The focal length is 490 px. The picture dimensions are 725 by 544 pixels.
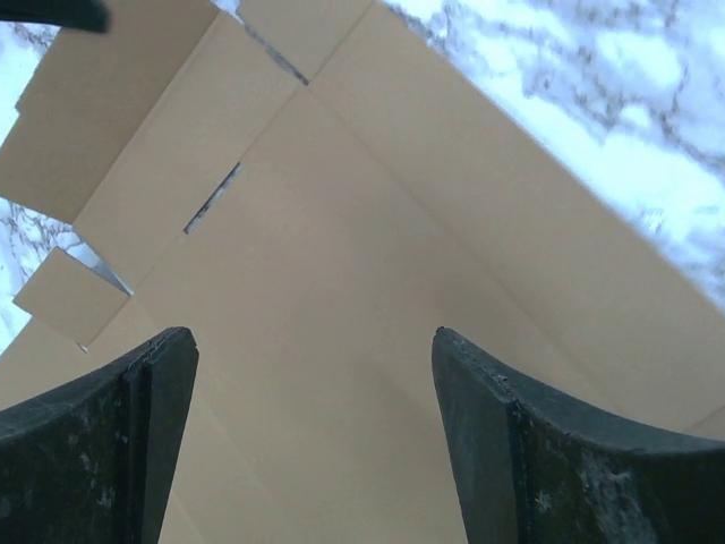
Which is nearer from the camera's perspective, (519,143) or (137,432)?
(137,432)

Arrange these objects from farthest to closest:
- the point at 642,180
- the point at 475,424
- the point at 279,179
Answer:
1. the point at 279,179
2. the point at 642,180
3. the point at 475,424

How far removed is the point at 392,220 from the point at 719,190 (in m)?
0.150

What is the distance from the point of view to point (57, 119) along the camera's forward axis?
0.294 metres

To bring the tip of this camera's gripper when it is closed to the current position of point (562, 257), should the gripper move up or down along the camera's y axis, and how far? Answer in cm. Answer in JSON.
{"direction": "up", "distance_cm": 2.7}

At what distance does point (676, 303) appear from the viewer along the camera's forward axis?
0.756ft

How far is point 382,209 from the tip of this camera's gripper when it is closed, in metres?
0.141

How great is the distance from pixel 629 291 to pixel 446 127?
0.398 ft

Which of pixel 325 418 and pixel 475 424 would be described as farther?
pixel 325 418

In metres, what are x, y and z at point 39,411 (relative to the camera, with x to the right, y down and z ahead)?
(-0.054, 0.024, 0.078)

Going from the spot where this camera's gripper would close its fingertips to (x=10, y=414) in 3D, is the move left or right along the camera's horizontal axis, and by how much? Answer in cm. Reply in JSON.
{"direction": "left", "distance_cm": 4.4}

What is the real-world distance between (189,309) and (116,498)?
232mm

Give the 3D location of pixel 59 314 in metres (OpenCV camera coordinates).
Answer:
(-0.223, 0.031, 0.345)

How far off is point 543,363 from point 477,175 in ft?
0.330

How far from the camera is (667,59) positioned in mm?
237

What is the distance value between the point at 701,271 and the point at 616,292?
1.38 inches

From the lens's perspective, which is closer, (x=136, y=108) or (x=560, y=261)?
(x=560, y=261)

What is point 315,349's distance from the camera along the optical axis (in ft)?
0.931

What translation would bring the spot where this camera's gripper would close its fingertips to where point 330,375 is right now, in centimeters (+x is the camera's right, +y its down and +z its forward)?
(-0.3, 3.9, 13.2)

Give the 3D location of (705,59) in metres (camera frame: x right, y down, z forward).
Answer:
(0.155, -0.096, 0.232)

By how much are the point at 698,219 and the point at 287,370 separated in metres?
0.220

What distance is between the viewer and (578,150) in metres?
0.247

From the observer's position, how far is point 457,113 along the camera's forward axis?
0.266 metres

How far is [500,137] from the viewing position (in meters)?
0.258

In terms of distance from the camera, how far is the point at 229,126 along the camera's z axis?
1.019 ft

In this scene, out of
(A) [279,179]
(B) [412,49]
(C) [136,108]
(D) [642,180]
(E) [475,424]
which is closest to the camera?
(E) [475,424]

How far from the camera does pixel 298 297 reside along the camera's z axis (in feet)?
0.949
